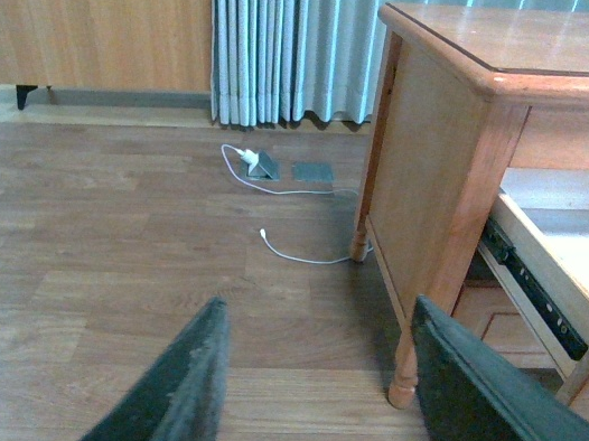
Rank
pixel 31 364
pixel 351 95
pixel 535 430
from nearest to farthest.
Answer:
pixel 535 430, pixel 31 364, pixel 351 95

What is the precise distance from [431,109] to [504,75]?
6.23 inches

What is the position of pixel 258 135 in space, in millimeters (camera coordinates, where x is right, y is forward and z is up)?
(-126, 1533, 289)

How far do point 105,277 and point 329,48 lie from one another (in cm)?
102.8

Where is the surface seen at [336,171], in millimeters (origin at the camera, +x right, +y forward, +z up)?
(125, 1356, 146)

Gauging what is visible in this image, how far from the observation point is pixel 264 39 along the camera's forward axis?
1.42 metres

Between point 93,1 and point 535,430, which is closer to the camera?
point 535,430

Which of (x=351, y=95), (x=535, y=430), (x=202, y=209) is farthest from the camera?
(x=351, y=95)

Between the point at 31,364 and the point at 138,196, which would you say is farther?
the point at 138,196

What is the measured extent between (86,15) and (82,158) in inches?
19.48

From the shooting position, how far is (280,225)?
3.578 ft

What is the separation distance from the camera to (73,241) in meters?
0.97

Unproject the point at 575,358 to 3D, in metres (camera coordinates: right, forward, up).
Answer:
(0.217, 0.354, -0.107)

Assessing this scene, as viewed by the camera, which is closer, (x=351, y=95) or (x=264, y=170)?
(x=264, y=170)

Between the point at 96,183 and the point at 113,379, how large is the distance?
2.159ft

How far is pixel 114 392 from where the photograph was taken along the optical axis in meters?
0.68

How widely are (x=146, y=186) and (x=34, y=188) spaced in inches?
11.41

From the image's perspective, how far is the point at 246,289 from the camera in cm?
89.6

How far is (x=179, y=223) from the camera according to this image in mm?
1064

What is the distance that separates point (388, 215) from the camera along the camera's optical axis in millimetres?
762

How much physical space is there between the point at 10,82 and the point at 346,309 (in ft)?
4.79

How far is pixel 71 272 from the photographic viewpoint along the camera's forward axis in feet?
2.94

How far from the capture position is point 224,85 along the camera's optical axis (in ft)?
4.82
